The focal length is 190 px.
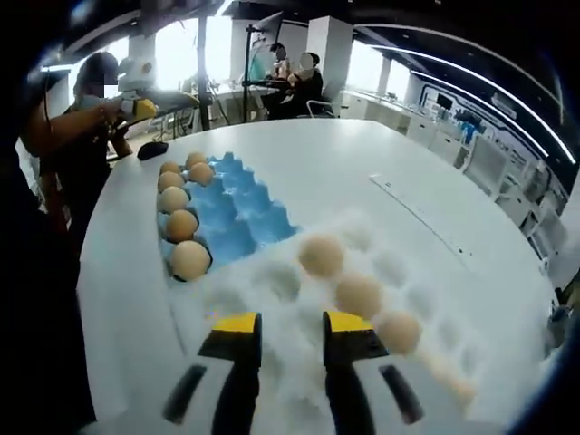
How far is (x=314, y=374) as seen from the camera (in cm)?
10.4

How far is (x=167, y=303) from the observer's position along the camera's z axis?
154mm

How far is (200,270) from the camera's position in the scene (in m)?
0.15

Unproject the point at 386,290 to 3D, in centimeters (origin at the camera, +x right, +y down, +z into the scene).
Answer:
(8.7, 6.3, 15.5)

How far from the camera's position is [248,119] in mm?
1748

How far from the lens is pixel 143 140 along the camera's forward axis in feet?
8.20

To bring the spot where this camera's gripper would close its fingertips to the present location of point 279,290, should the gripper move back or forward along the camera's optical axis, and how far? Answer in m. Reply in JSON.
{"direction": "forward", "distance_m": 0.025}

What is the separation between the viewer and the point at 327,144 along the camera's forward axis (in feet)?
1.59

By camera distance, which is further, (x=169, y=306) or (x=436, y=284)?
(x=436, y=284)

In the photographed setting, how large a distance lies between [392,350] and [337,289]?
7.3 cm

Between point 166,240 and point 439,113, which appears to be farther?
point 439,113

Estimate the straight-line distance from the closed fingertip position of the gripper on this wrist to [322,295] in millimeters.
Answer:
27

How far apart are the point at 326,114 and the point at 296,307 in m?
2.25

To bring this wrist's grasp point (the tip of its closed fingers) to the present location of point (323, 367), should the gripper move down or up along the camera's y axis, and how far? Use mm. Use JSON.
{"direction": "down", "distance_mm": 50}

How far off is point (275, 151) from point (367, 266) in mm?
338

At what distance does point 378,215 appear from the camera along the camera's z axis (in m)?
0.28

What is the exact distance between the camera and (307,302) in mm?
146

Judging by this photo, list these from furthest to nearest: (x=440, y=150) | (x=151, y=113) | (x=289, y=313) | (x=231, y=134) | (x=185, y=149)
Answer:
(x=440, y=150), (x=231, y=134), (x=185, y=149), (x=151, y=113), (x=289, y=313)

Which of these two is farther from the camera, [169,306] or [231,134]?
[231,134]

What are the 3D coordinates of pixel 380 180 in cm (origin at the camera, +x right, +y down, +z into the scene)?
(18.5, -9.0, 36.9)

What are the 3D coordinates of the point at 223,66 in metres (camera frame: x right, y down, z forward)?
(-1.458, -3.284, 2.781)

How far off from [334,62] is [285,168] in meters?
4.61

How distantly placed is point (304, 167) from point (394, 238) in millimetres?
222

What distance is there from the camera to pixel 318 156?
0.42 meters

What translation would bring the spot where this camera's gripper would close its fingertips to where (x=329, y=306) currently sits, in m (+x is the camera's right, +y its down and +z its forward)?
(0.019, 0.013, 0.016)

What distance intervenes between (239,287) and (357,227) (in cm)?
14.6

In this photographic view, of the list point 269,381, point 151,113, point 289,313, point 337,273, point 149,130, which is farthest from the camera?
point 149,130
